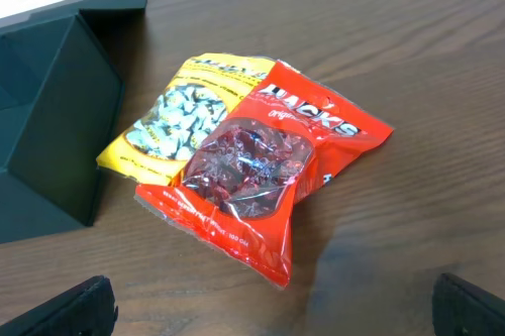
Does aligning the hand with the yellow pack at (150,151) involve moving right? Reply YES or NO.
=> NO
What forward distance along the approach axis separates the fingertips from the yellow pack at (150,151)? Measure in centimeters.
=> around 16.9cm
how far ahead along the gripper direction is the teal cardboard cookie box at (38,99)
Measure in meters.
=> around 0.156m
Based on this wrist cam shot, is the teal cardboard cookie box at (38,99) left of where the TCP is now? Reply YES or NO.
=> YES
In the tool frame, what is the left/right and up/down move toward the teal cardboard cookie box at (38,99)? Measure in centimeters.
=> left 16.0cm, then up 2.9cm
